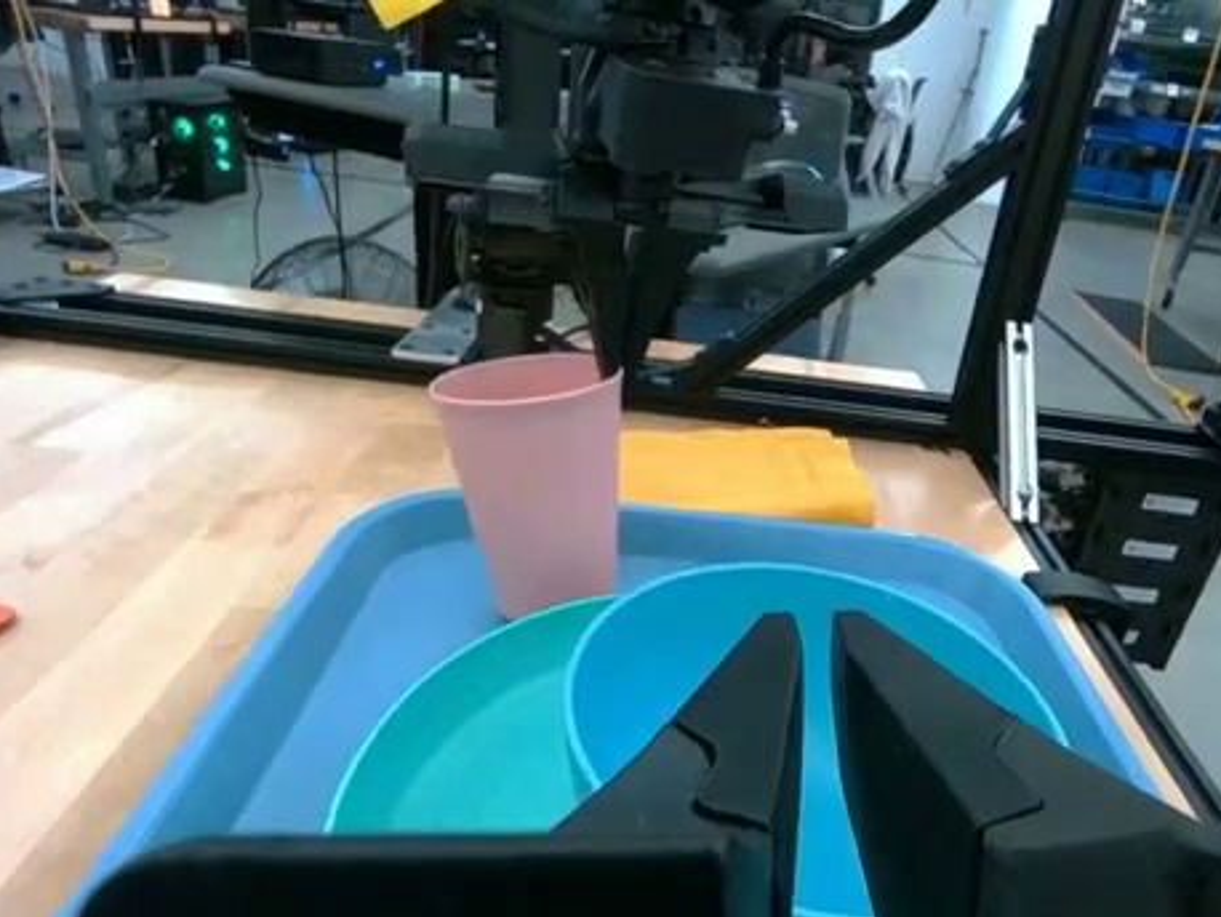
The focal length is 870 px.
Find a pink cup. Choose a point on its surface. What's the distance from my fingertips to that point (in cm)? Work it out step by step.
Where the fingertips would meet: pixel (806, 639), depth ≈ 11.0 cm
Pink cup: pixel (526, 409), depth ≈ 33.8 cm
Forward = object depth − fingertip depth = 33.8 − 11.0 = 22.8 cm
Right of the fingertips ≈ -8.8 cm
Down from the fingertips ≈ -5.0 cm
Straight-line distance = √(forward² + right² + down²) = √(22.8² + (-8.8)² + (-5.0)²) = 24.9 cm
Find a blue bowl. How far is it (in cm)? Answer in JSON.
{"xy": [651, 649], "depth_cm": 29.5}
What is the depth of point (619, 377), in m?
0.363
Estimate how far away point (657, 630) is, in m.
0.297
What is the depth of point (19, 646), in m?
0.349
